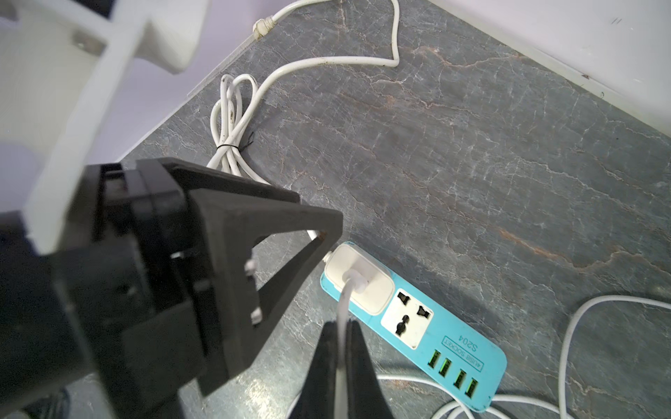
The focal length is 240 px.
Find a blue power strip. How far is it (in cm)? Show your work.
Location: (455, 354)
Edge pixels: (413, 362), (452, 314)
Size in the image = sqrt((452 - 413)^2 + (362 - 314)^2) = 62 px
Actual size ≈ 4.4 cm
Distance = focal length * actual size / size in the image = 240 * 4.4 / 62 = 17.0 cm
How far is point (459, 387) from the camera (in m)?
0.163
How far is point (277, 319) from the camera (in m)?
0.100
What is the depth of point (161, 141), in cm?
31.4
